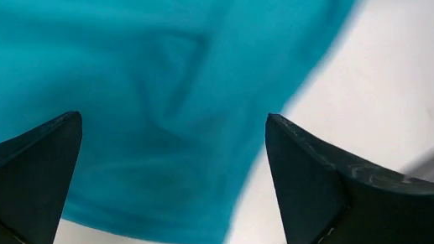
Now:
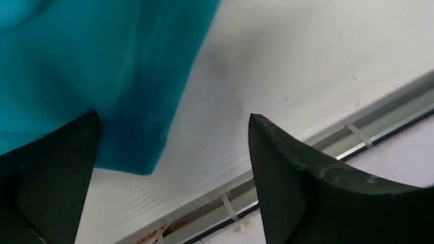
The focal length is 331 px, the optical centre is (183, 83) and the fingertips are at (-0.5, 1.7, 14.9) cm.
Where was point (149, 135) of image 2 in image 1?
[216, 214]
